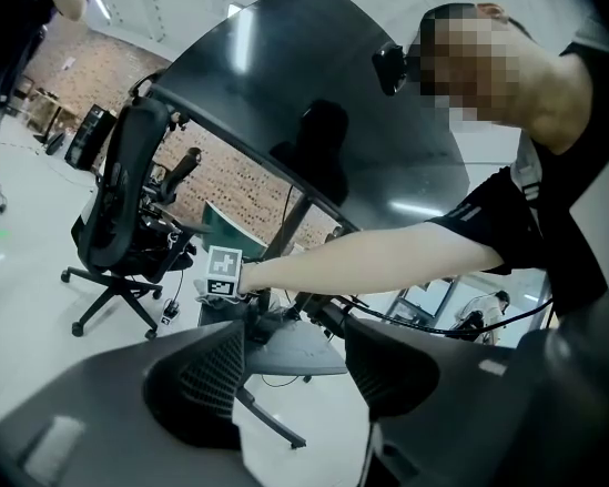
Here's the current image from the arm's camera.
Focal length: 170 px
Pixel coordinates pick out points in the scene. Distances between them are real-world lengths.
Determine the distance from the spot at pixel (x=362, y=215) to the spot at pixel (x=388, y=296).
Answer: around 356.9 centimetres
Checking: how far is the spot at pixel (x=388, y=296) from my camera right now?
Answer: around 335.1 centimetres
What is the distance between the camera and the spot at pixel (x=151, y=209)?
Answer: around 74.0 centimetres
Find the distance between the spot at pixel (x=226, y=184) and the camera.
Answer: around 272.2 centimetres
